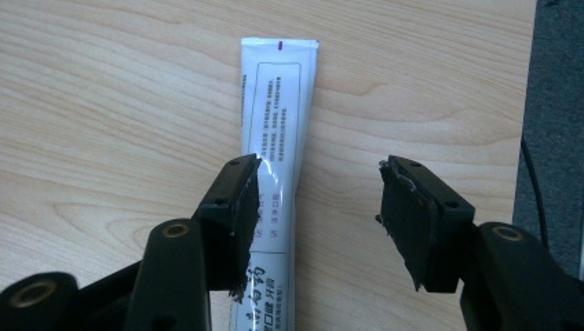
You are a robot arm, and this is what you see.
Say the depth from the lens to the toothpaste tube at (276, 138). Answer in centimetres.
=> 15.0 cm
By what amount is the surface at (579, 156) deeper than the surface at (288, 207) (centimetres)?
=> 67.9 cm
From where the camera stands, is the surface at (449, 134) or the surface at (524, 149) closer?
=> The surface at (449, 134)
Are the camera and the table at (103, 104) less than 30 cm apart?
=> Yes
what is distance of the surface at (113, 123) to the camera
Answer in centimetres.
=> 17.3 cm
